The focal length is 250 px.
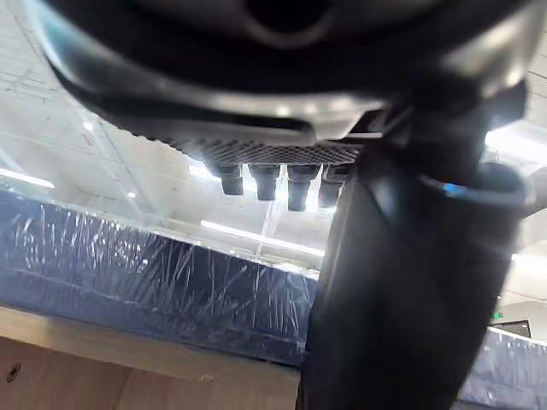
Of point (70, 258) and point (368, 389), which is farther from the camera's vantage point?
point (70, 258)

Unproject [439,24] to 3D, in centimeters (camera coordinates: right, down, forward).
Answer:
(2.2, -2.8, 3.6)

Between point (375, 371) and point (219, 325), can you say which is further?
point (219, 325)

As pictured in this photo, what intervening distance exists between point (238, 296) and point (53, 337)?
7.7 cm

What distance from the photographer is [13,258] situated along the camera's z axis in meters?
0.085

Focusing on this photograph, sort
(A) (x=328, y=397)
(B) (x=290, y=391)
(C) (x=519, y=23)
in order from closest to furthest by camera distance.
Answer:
(C) (x=519, y=23), (A) (x=328, y=397), (B) (x=290, y=391)

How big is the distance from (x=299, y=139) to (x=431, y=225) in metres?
0.030

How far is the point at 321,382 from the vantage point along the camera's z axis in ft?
0.213

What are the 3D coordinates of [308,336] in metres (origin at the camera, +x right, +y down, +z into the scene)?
(0.008, 0.040, 0.087)

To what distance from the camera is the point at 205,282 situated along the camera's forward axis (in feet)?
0.328

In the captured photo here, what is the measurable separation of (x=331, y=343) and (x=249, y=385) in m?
0.083

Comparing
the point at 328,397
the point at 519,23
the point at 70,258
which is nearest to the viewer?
the point at 519,23

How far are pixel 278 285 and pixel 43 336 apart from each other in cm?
9.7

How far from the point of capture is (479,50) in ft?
0.121

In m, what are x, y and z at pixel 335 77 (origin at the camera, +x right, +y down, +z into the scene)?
(0.008, -0.023, 0.042)

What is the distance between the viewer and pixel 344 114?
1.83 inches

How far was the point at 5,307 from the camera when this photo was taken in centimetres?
8.1

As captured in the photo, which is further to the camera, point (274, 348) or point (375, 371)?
point (274, 348)

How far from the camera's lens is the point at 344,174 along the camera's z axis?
102mm

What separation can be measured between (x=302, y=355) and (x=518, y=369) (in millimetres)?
113

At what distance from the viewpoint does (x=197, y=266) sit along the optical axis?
0.101 meters

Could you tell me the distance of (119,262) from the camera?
94 mm
